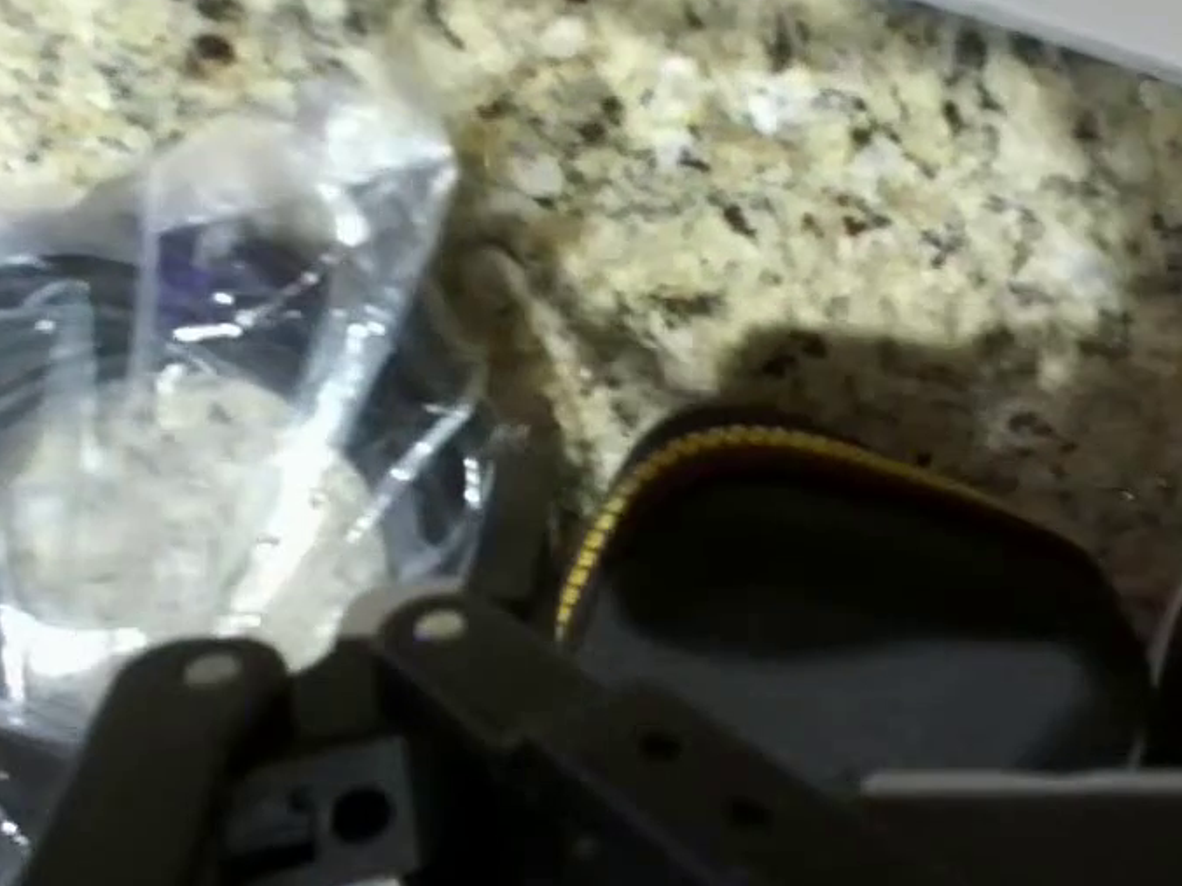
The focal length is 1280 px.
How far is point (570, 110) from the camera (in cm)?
22.0
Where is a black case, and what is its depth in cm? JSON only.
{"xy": [857, 622], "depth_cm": 19.3}
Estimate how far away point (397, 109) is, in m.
0.216
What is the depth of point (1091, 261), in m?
0.243
